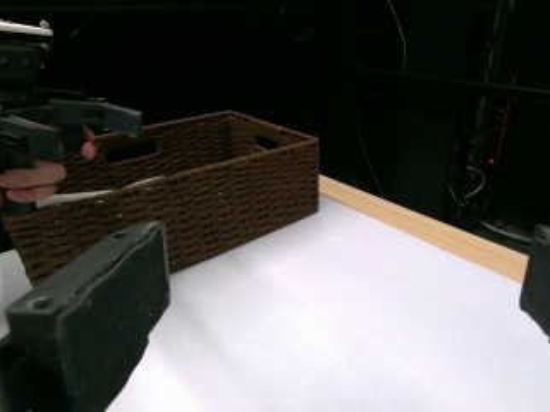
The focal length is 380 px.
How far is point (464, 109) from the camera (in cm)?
163.0
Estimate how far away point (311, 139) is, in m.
0.545
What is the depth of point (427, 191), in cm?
160.0
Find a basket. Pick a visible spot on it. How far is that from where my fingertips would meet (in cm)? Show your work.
Where the fingertips would meet: pixel (336, 227), depth ≈ 11.2 cm
Basket: pixel (232, 165), depth ≈ 46.5 cm
Ahead = object depth - fingertip depth = 46.5 - 11.2 = 35.3 cm
Right of the fingertips ≈ -10.1 cm
Down from the fingertips ≈ -5.6 cm
Straight-line distance = √(ahead² + right² + down²) = √(35.3² + (-10.1)² + (-5.6)²) = 37.1 cm
